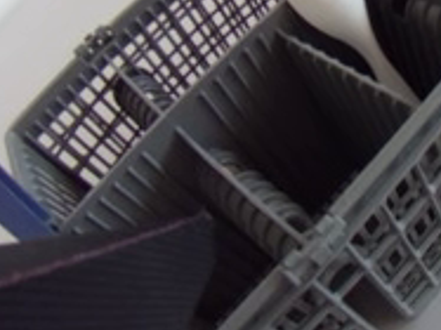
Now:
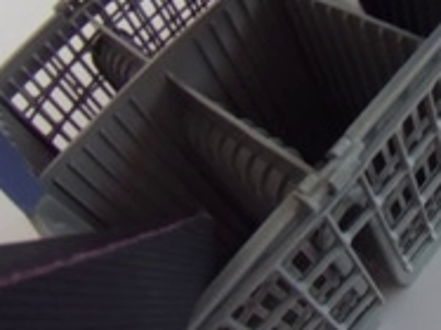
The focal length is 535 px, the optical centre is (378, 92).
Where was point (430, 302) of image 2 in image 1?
[429, 323]
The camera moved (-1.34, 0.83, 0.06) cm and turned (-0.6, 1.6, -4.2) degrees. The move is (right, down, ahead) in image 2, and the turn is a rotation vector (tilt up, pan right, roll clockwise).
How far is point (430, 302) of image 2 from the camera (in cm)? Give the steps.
In image 1: (429, 323)
Lens distortion: too large to triangulate
Depth ≈ 21.2 cm
